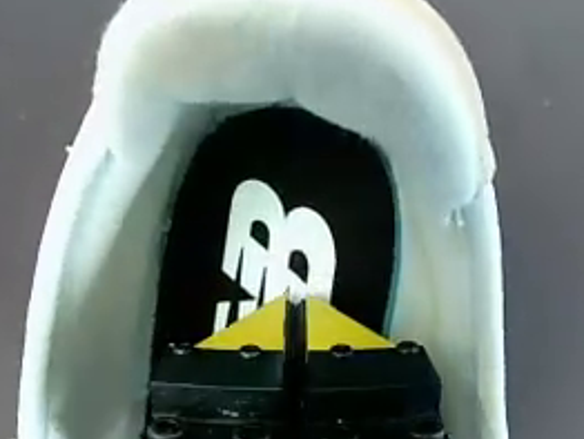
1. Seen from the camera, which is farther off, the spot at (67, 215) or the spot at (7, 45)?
The spot at (7, 45)
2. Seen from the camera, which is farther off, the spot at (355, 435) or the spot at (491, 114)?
The spot at (491, 114)
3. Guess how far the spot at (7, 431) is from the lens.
6.0 in
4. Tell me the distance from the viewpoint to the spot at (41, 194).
6.2 in
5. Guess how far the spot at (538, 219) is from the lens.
6.3 in
